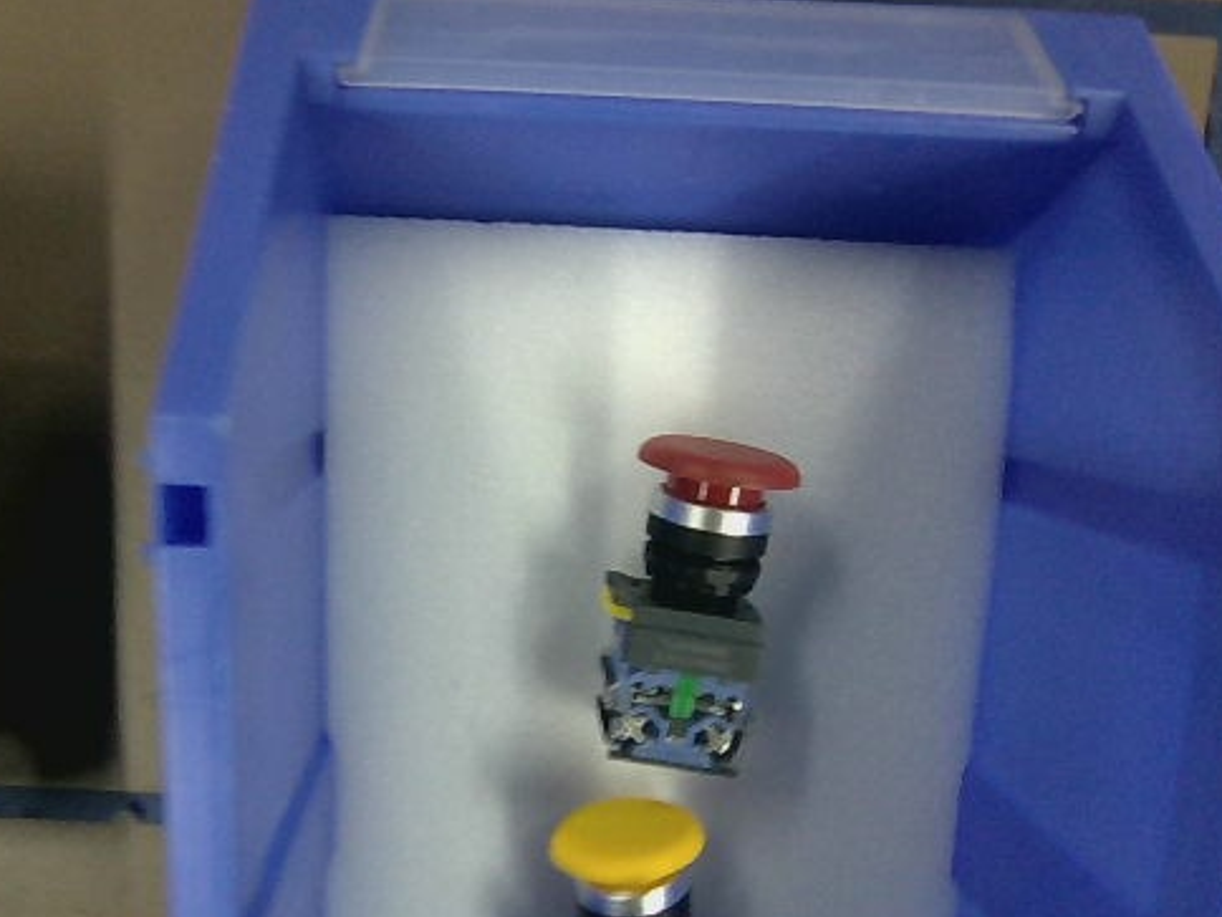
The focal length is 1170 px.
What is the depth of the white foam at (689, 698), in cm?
33.0
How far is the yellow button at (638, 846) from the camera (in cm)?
31.9
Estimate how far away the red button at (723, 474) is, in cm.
29.2
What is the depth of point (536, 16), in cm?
26.2
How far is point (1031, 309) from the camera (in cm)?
29.8
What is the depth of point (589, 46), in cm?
25.7
